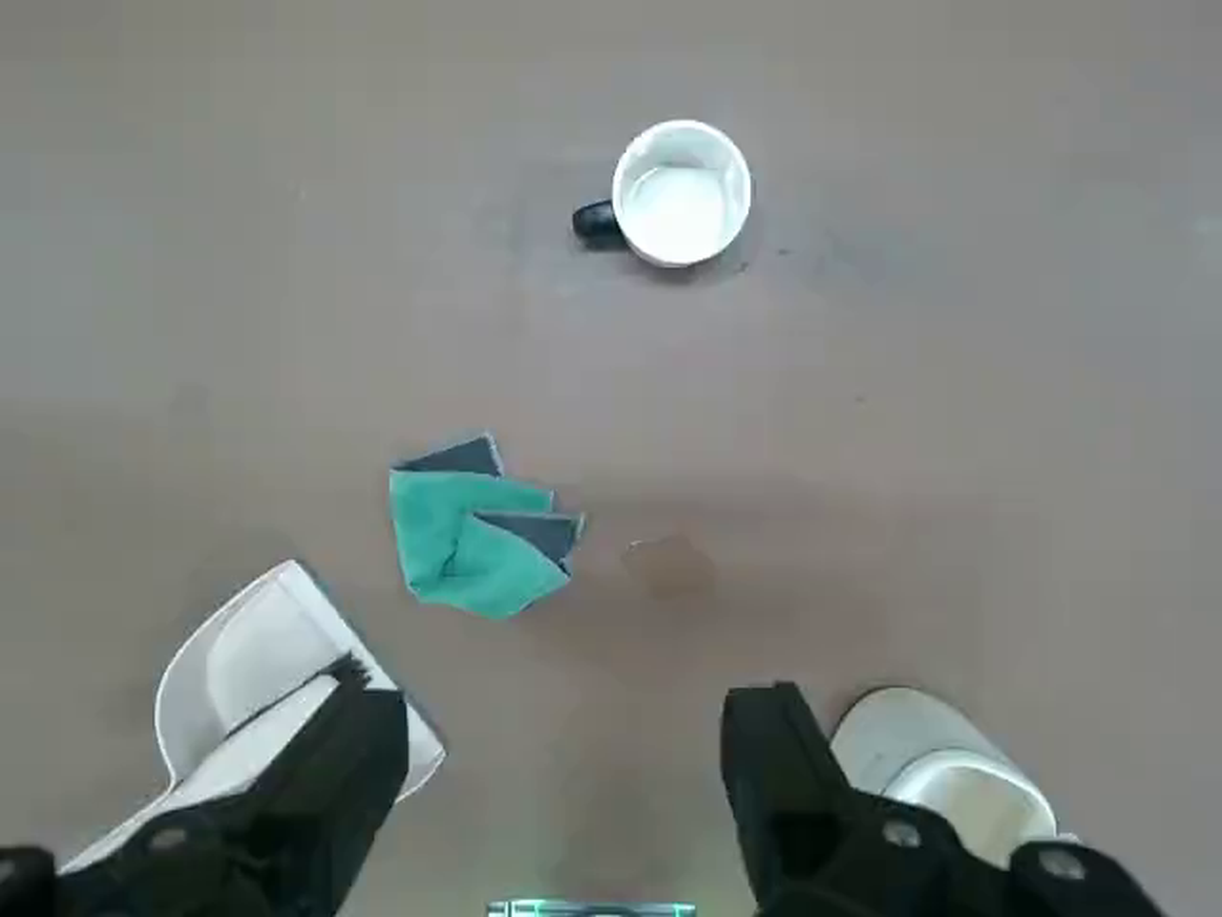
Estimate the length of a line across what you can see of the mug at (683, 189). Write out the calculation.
Physical size ≈ 9.7 cm
Opposite edges: (634, 252), (726, 136)
Size in the image = √((726 - 634)² + (252 - 136)²) = 148 px
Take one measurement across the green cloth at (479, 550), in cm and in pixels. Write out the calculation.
Physical size ≈ 11.9 cm
Opposite edges: (479, 474), (479, 614)
Size in the image = 614 - 474 = 140 px
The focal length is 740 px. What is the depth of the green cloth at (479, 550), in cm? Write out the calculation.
Distance = focal length × physical size / size in the image = 740 × 11.9 / 140 = 62.9 cm
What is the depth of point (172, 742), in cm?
61.1
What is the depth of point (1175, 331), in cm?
60.7
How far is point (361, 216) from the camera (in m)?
0.589
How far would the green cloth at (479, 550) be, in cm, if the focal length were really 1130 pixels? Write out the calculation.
Distance = focal length × physical size / size in the image = 1130 × 11.9 / 140 = 96.0 cm
